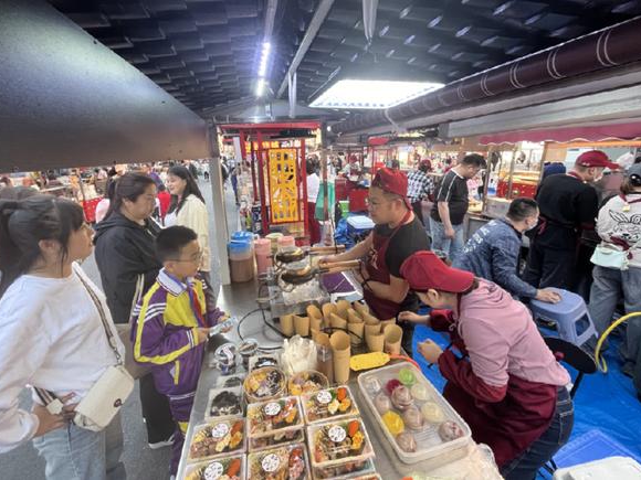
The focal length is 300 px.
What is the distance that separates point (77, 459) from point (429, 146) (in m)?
9.70

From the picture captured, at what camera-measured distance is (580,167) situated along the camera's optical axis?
3.78 meters

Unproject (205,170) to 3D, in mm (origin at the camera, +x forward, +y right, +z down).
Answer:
(21080, -8356, -5035)

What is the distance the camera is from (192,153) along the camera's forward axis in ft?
7.04

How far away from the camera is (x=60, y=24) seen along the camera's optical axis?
2.53 ft

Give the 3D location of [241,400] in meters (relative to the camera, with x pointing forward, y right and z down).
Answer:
(1.36, -0.37, 0.74)

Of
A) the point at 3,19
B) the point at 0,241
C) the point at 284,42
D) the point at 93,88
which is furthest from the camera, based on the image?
the point at 284,42

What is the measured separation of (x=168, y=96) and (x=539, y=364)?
2450 millimetres

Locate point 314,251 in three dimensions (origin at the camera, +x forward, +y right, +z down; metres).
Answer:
(2.82, -0.06, 0.10)

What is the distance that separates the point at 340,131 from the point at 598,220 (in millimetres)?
7772

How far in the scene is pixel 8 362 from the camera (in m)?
0.95

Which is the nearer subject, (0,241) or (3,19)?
(3,19)

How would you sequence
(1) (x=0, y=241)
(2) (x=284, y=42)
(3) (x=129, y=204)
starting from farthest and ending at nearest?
1. (2) (x=284, y=42)
2. (3) (x=129, y=204)
3. (1) (x=0, y=241)

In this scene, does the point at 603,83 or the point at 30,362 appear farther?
the point at 603,83

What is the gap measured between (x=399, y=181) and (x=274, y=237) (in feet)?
4.72

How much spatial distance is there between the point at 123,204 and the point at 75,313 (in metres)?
1.02

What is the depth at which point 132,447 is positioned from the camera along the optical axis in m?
2.32

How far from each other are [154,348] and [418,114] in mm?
4941

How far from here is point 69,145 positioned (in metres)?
0.76

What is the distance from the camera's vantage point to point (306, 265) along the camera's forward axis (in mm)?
2105

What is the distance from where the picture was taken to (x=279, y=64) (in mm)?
3237

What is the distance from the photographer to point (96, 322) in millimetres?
1297

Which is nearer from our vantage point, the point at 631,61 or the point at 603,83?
the point at 631,61
